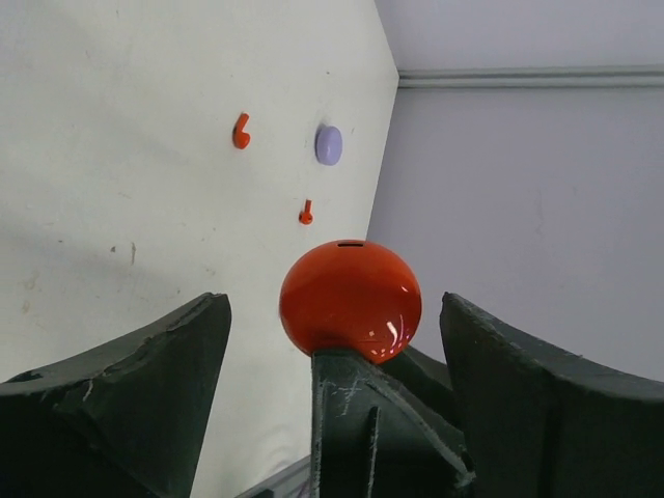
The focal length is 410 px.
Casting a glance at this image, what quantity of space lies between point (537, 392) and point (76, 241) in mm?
256

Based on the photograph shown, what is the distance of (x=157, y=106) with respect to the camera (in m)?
0.281

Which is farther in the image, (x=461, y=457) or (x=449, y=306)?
(x=461, y=457)

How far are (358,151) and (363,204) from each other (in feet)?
0.317

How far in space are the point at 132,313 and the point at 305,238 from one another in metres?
0.264

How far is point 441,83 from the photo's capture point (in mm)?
791

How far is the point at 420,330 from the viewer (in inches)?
28.25

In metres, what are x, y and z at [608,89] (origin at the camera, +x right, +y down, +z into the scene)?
(0.478, -0.283, 0.696)

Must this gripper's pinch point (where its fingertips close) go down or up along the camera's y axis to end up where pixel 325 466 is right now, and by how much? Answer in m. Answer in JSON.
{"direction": "down", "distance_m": 0.067}

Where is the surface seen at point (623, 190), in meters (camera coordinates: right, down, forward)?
(0.474, -0.102, 0.656)

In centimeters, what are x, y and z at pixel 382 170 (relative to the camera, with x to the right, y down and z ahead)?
(9.9, -16.3, 80.7)

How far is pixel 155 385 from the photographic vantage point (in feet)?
0.303

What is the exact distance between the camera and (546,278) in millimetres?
668

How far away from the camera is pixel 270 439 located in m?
0.512

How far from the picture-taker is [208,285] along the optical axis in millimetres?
360

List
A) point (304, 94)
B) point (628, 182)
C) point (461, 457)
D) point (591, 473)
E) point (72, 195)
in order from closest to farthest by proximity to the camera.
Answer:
point (591, 473)
point (461, 457)
point (72, 195)
point (304, 94)
point (628, 182)

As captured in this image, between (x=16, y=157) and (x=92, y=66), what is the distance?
2.75 inches

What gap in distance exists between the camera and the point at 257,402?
470 mm

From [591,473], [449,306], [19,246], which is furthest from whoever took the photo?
[19,246]

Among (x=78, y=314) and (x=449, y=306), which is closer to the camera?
(x=449, y=306)

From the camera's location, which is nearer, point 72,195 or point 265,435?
point 72,195

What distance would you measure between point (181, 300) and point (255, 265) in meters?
0.107

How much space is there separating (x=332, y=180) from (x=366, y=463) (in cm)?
45.4

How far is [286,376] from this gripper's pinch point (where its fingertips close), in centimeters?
40.8

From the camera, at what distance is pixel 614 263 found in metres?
0.639

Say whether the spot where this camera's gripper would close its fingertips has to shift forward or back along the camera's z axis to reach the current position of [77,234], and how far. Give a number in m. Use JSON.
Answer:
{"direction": "forward", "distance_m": 0.093}

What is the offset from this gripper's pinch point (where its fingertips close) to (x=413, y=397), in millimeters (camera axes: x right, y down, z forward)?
(30, 37, 4)
